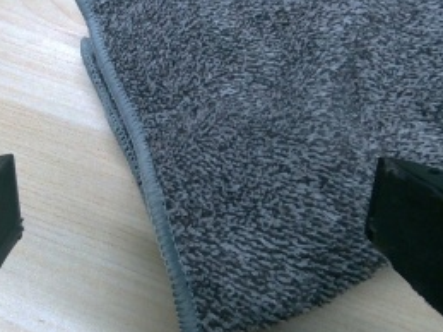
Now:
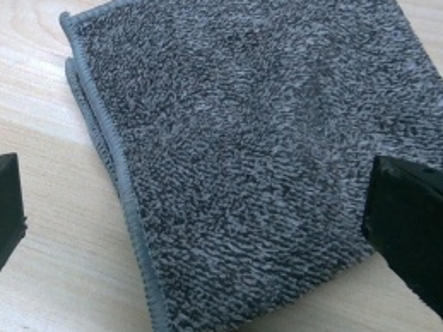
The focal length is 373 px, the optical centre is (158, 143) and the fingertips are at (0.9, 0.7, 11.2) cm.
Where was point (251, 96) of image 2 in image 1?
[282, 79]
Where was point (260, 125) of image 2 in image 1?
[294, 111]
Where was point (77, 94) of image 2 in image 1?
[94, 76]
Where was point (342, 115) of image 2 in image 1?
[380, 101]
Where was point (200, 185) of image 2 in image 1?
[229, 175]
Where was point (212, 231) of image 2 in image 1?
[243, 225]
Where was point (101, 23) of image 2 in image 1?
out of view
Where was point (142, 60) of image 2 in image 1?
[164, 40]
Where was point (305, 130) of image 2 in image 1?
[341, 117]
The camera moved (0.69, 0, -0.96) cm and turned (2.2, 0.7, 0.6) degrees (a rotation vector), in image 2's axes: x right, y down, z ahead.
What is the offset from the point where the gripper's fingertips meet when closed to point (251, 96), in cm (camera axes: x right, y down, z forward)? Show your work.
Same point in image 1: (282, 79)
Lens distortion: small
With the camera's turn undone = (282, 79) rotated by (-2.2, -0.7, -0.6) degrees = (276, 93)
Parallax in x = 276 - 251 = 25 px
Pixels from centre = 276 - 158 = 118 px
Depth = (focal length * move right - pixels from centre * move ahead) / parallax = (373 * 0.69 - 118 * (-0.96)) / 25 = (257.37 - (-113.28)) / 25 = 370.65 / 25 = 14.8 cm
Right of the camera = (x - centre x) * depth / focal length = (251 - 158) * 14.8 / 373 = 3.7 cm
Down from the camera = (y - centre y) * depth / focal length = (96 - 143) * 14.8 / 373 = -1.9 cm
Offset = (right, down, depth) - fingertips = (3.7, -1.9, 14.8) - (0.9, 0.7, 11.2) = (2.8, -2.6, 3.6) cm
Would the fingertips close on that exact spot? no
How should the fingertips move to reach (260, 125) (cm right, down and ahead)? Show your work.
Same point in image 1: (294, 111)
Lens distortion: small
With the camera's turn undone = (294, 111) rotated by (-2.2, -0.7, -0.6) degrees = (288, 124)
Parallax in x = 288 - 260 = 28 px
Pixels from centre = 288 - 158 = 130 px
Depth = (focal length * move right - pixels from centre * move ahead) / parallax = (373 * 0.69 - 130 * (-0.96)) / 28 = (257.37 - (-124.8)) / 28 = 382.17 / 28 = 13.6 cm
Right of the camera = (x - centre x) * depth / focal length = (260 - 158) * 13.6 / 373 = 3.7 cm
Down from the camera = (y - centre y) * depth / focal length = (125 - 143) * 13.6 / 373 = -0.7 cm
Offset = (right, down, depth) - fingertips = (3.7, -0.7, 13.6) - (0.9, 0.7, 11.2) = (2.8, -1.4, 2.4) cm
Would the fingertips close on that exact spot? no
